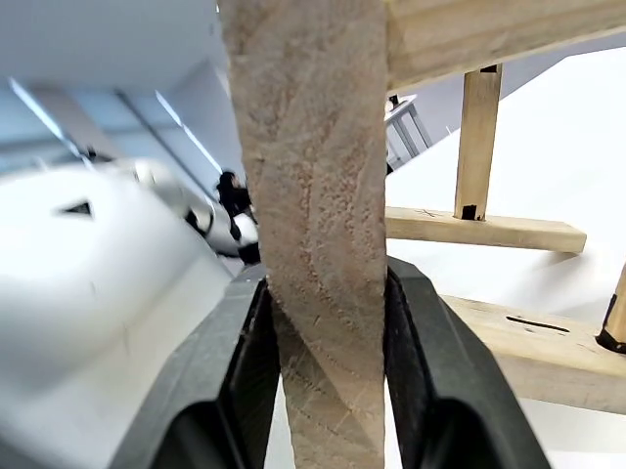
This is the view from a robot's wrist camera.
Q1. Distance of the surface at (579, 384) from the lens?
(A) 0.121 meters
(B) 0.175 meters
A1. A

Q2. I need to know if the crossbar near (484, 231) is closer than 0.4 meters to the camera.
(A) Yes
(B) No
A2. A

